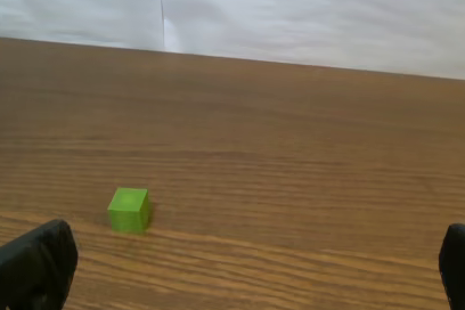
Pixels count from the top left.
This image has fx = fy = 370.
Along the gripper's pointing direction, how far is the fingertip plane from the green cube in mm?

163

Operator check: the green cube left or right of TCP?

left

